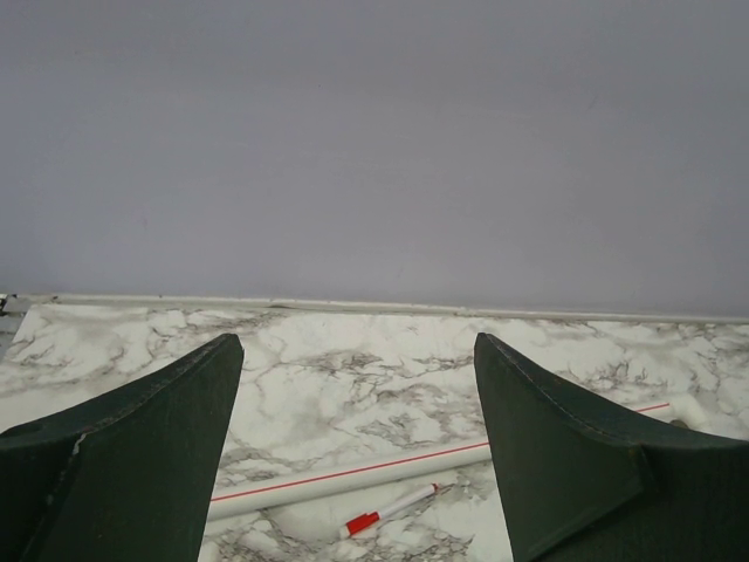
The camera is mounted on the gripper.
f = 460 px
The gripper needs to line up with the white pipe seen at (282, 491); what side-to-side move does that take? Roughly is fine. Left by 9 centimeters.
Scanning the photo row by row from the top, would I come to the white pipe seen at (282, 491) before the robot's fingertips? No.
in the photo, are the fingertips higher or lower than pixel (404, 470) Higher.
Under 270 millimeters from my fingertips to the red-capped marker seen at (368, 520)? No.
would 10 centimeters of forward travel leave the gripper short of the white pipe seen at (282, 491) No.
